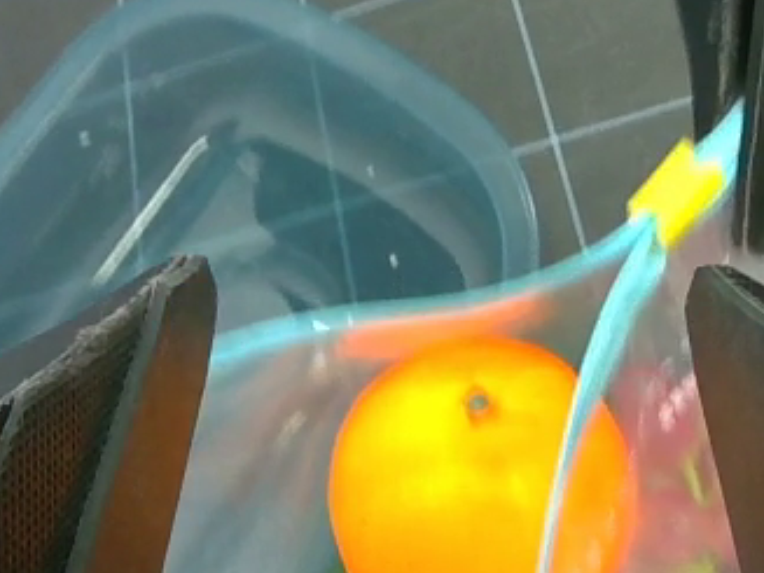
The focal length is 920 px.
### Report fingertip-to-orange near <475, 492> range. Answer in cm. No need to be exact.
The orange near <475, 492> is 8 cm away.

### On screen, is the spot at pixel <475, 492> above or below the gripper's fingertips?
The spot at pixel <475, 492> appears below the gripper's fingertips in the image.

